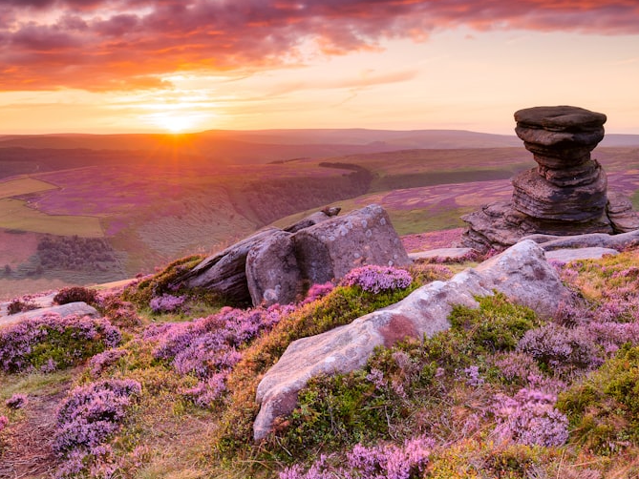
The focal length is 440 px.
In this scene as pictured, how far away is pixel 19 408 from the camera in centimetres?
1028

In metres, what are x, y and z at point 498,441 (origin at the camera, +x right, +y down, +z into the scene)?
(2.17, 2.45, 5.27)

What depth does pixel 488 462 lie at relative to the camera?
15.6 ft

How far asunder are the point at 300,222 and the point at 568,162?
26912mm

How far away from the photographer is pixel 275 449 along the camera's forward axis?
262 inches

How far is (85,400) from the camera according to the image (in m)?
9.53

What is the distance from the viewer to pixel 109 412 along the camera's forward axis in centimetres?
897

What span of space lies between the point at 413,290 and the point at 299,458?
194 inches

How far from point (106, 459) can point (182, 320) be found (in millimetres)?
11024

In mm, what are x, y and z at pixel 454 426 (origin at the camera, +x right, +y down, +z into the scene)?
(1910, 2660, 6176)

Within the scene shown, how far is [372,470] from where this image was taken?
219 inches

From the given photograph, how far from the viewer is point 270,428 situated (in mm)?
6816

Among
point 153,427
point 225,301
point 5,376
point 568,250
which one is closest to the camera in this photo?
point 153,427

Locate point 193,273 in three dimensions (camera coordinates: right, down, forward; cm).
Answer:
(-599, 165, 2130)

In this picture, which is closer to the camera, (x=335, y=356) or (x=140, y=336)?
(x=335, y=356)

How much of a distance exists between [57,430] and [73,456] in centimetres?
125

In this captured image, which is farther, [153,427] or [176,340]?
[176,340]

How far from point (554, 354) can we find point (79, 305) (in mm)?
17253

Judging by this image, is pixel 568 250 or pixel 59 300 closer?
pixel 59 300

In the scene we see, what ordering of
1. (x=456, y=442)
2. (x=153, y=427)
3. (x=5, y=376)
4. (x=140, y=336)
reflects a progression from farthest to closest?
(x=140, y=336), (x=5, y=376), (x=153, y=427), (x=456, y=442)

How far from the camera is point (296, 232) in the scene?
20337 mm

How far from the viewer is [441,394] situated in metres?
7.14

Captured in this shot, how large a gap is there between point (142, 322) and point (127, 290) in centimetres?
516
